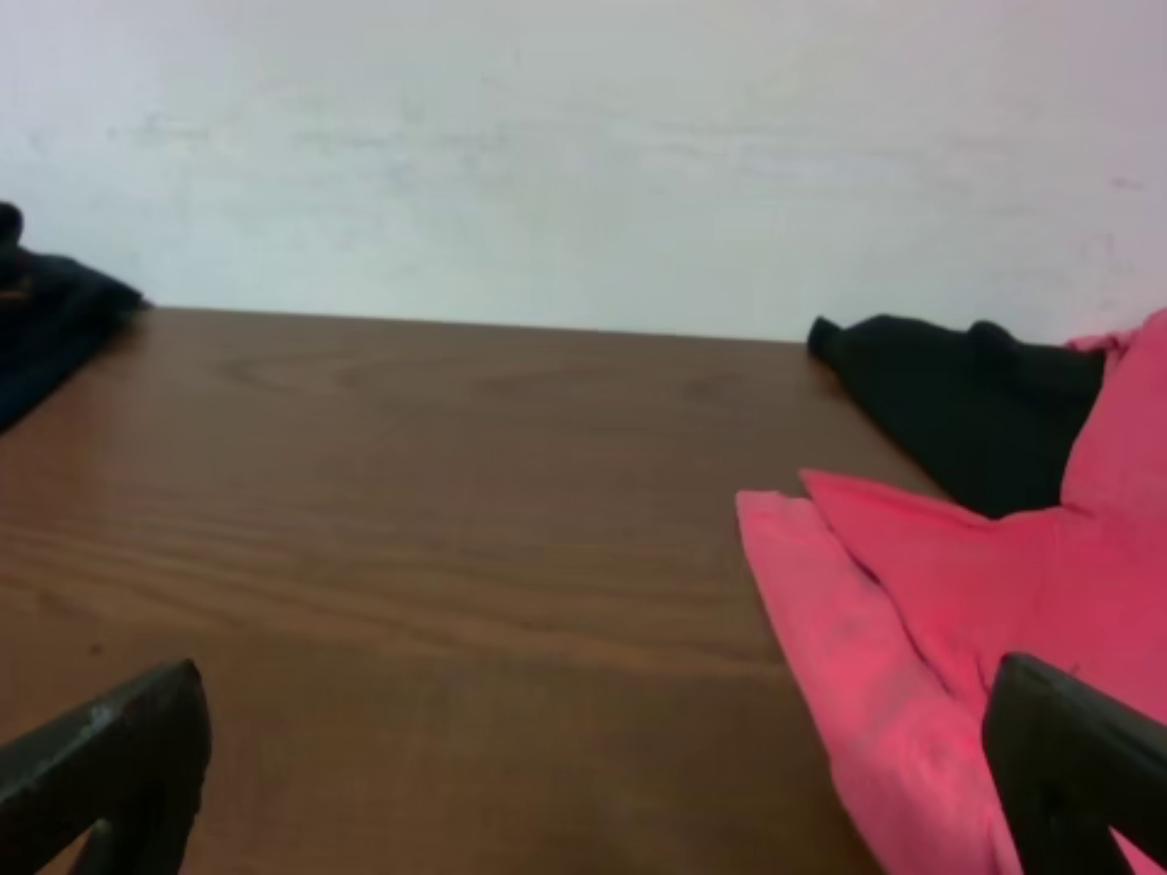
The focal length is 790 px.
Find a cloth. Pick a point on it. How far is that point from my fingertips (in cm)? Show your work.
Where the fingertips would meet: at (589, 723), depth ≈ 9.5 cm
Cloth: at (978, 399), depth ≈ 49.7 cm
Forward = object depth - fingertip depth = 49.7 - 9.5 = 40.2 cm
Right of the fingertips ≈ 24.6 cm
Down from the fingertips ≈ -5.6 cm
Distance = √(forward² + right² + down²) = √(40.2² + 24.6² + (-5.6)²) = 47.5 cm
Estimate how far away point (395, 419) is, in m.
0.50
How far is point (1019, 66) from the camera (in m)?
0.49
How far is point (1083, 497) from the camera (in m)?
0.39
